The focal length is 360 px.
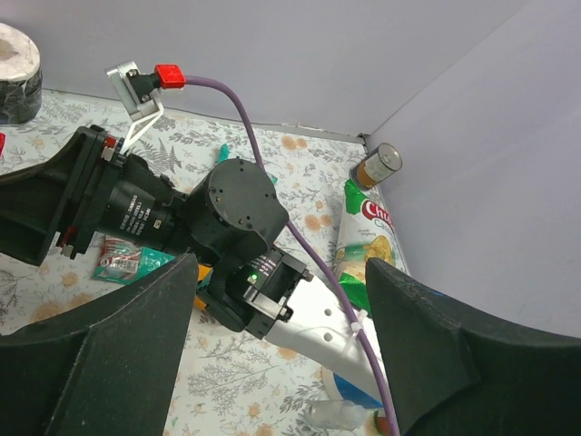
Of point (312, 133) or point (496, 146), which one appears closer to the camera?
point (496, 146)

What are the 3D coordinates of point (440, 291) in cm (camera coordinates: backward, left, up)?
(-84.3, -37.4, -16.6)

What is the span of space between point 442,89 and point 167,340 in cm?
89.8

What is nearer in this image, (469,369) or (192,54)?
(469,369)

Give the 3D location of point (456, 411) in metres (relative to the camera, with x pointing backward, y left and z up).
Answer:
(-0.072, -0.035, -0.039)

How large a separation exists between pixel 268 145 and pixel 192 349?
458 millimetres

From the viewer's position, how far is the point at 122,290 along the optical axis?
103mm

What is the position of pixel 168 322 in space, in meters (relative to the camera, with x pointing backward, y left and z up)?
(-0.114, 0.037, -0.033)

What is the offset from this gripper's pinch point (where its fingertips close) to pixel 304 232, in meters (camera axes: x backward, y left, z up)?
(-0.602, -0.046, -0.005)

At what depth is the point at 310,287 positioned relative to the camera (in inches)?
12.81

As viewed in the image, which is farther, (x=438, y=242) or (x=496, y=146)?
(x=438, y=242)

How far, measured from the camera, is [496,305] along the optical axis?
0.739 metres

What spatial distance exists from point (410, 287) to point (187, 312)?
83 mm

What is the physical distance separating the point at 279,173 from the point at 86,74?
1.312 feet

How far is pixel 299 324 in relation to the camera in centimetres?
30.5

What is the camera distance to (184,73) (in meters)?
0.644

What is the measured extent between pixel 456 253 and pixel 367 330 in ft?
1.929

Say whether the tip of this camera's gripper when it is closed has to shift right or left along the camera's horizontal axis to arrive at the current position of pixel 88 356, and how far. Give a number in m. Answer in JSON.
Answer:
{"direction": "left", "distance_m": 0.036}

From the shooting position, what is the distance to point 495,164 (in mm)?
737

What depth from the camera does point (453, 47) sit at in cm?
75.7

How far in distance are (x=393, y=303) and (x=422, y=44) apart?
0.770 metres

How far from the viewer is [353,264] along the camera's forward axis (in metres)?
0.687

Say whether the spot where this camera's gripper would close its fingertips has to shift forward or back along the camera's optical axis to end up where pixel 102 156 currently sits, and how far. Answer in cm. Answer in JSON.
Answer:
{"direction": "forward", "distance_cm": 9.1}

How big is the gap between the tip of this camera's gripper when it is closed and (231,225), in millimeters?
108

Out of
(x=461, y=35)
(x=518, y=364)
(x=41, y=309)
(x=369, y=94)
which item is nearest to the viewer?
(x=518, y=364)

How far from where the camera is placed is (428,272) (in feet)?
2.855

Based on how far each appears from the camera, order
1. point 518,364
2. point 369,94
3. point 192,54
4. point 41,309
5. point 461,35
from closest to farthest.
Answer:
point 518,364, point 41,309, point 192,54, point 461,35, point 369,94
